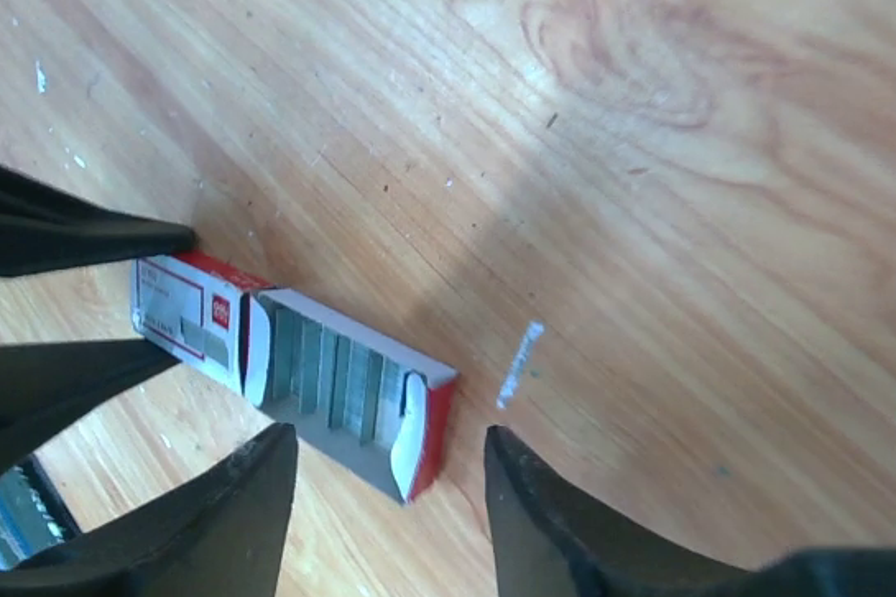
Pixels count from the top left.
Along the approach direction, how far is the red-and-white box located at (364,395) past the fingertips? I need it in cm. 3.1
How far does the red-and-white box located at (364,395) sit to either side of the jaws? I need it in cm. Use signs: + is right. -0.9
